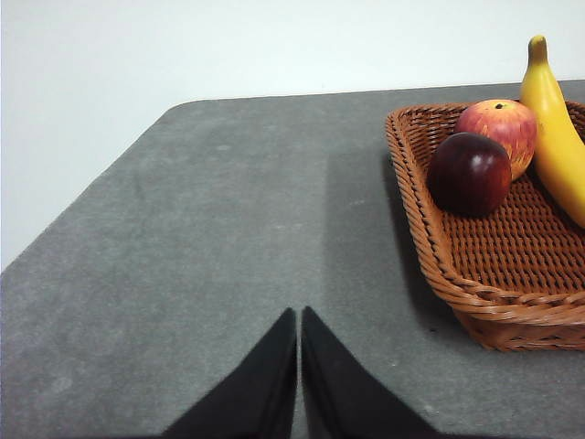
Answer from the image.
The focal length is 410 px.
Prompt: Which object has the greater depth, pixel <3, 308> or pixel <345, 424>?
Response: pixel <3, 308>

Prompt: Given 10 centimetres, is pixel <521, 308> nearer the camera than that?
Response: No

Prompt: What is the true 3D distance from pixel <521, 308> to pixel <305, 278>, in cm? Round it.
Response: 15

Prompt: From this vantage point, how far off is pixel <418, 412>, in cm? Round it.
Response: 22

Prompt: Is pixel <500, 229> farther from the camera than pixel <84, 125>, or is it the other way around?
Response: pixel <84, 125>

